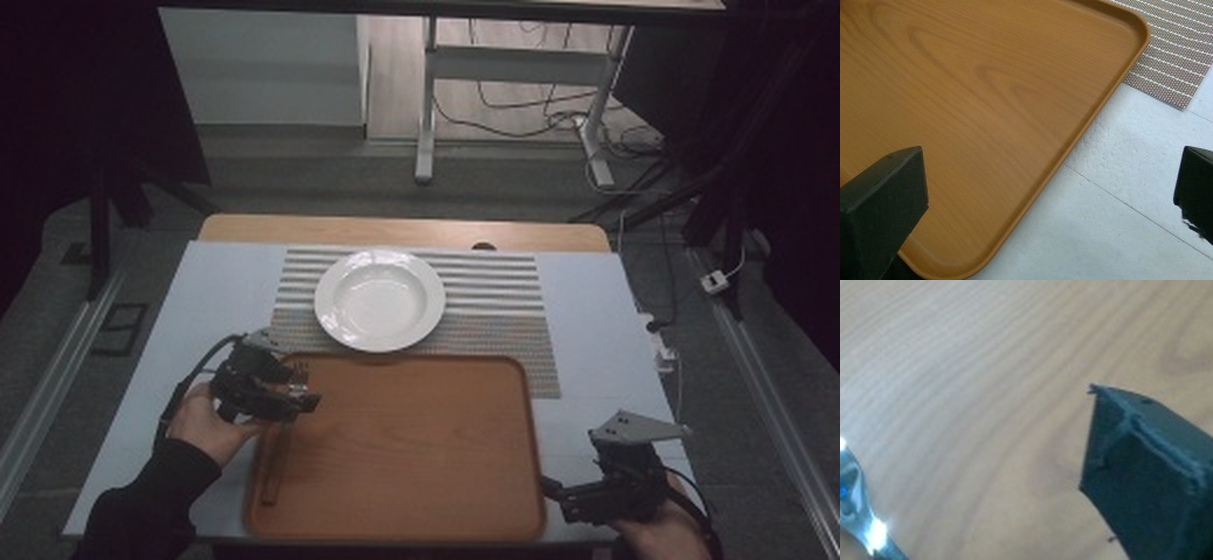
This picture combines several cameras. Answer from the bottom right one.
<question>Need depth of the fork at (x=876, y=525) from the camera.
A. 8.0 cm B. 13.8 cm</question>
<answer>B.</answer>
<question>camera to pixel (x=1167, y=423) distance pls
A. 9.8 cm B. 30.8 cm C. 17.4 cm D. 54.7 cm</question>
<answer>A.</answer>
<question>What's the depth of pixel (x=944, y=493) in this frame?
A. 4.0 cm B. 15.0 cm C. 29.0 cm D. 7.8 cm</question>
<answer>B.</answer>
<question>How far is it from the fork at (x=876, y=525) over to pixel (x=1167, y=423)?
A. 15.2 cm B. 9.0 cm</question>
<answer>B.</answer>
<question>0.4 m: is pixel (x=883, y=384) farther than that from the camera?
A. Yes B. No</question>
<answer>B.</answer>
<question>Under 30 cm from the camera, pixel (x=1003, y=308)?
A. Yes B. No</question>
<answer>A.</answer>
